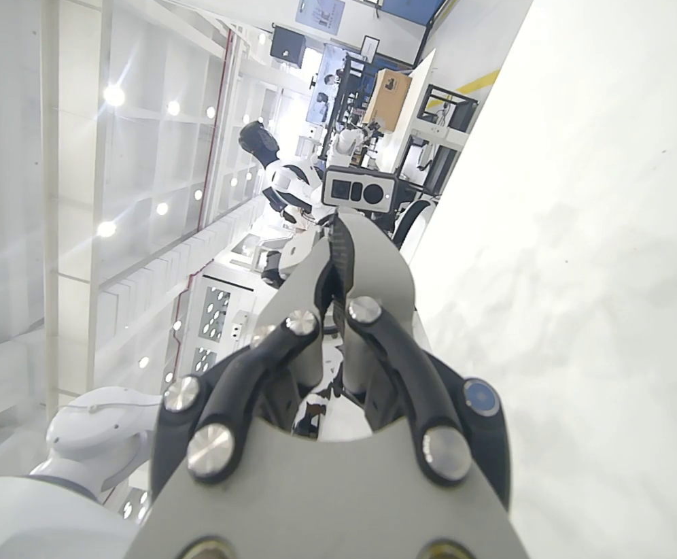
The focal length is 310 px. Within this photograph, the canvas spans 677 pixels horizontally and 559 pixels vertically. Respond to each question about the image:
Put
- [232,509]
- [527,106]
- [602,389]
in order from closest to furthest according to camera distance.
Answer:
[232,509] → [602,389] → [527,106]

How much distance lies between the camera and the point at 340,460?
0.208ft

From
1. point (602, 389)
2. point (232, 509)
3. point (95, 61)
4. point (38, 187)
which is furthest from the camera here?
point (38, 187)

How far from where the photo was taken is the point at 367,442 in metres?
0.066

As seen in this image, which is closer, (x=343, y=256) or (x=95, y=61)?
(x=343, y=256)

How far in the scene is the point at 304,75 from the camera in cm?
469.4

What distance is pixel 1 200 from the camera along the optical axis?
305.4 centimetres

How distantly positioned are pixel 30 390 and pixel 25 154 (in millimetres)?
2892

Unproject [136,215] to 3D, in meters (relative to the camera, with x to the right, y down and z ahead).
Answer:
(-2.798, -0.926, 4.272)

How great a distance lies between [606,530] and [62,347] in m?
5.243

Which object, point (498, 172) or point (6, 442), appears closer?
point (498, 172)

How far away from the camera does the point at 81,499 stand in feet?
1.361

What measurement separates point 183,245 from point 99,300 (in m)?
1.394

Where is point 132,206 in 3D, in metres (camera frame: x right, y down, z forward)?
(-2.772, -1.030, 4.145)

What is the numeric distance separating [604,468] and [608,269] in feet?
0.393

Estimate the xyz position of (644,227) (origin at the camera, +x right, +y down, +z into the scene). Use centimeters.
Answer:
(19.3, -3.3, 17.7)

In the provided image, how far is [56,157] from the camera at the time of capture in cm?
306.2

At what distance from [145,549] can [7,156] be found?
14.542 feet

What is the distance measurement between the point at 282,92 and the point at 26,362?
509.3 centimetres

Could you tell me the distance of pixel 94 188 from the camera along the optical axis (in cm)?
324.7

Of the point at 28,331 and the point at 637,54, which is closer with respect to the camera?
the point at 637,54

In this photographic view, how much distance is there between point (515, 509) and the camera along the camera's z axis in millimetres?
247

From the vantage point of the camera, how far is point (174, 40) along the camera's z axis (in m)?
3.638
